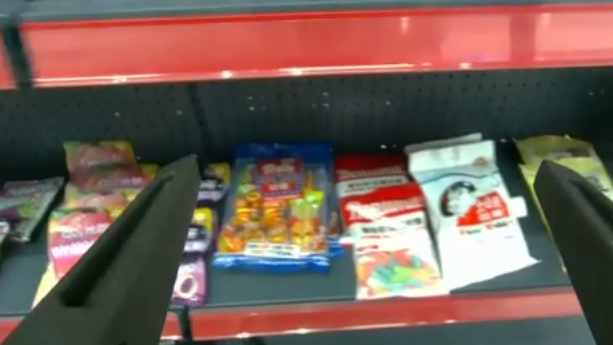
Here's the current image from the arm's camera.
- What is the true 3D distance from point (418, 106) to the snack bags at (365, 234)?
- 24.1 centimeters
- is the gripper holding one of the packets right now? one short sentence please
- no, there's nothing between its fingers.
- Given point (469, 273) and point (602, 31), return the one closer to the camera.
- Point (602, 31)
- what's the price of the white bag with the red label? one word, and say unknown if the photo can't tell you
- unknown
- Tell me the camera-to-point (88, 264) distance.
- 8.8 centimeters
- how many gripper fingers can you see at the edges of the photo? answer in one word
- two
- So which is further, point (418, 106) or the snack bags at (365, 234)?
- Point (418, 106)
